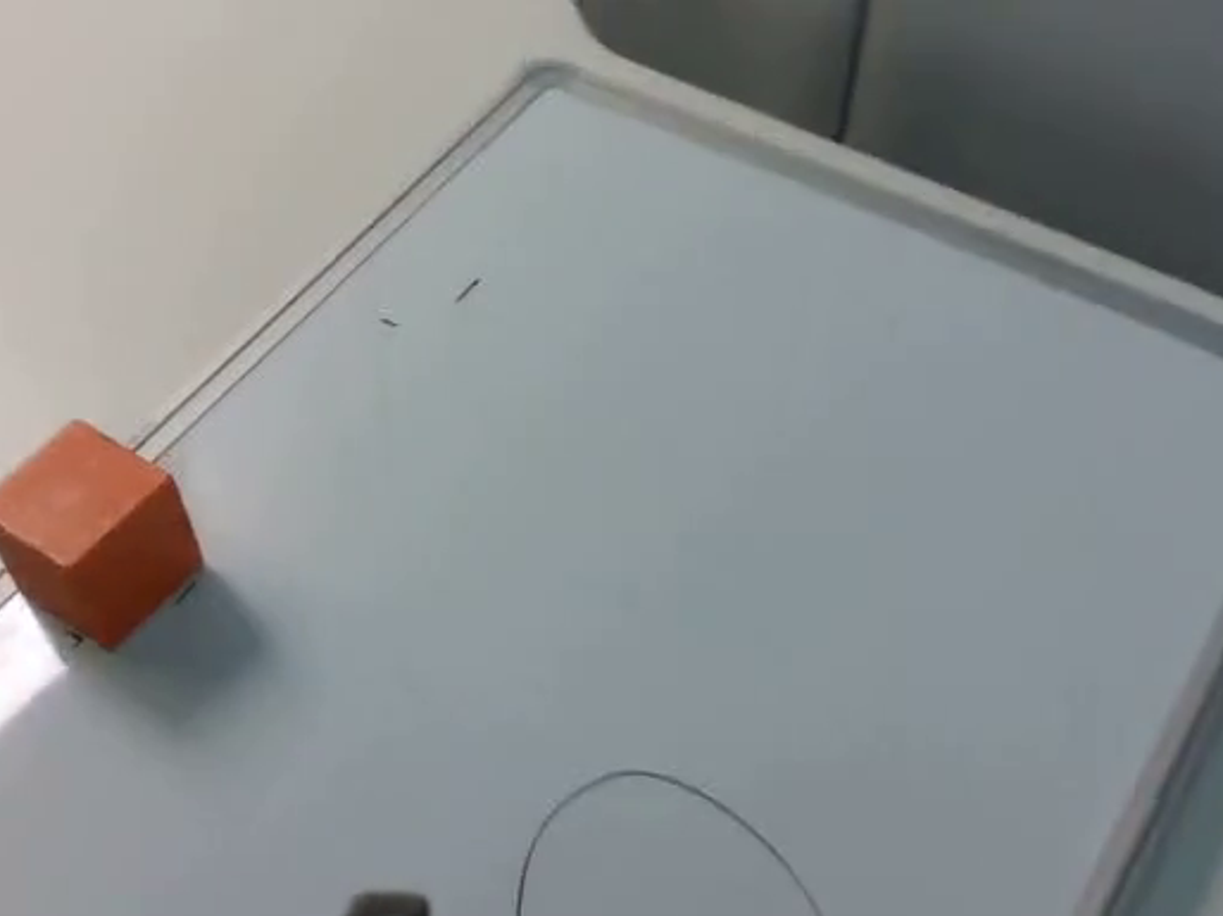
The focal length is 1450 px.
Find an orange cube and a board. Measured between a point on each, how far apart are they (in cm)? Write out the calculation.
Orange cube: pixel (89, 524), depth ≈ 48.6 cm
Board: pixel (717, 593), depth ≈ 52.9 cm
Difference in the image plane ≈ 21.8 cm
Depth difference = 52.9 - 48.6 = 4.3 cm
Distance = √(difference in the image plane² + depth difference²) = √(21.8² + 4.3²) = 22.2 cm
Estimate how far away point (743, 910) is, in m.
0.459
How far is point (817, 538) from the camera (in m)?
0.542
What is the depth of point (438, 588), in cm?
53.2
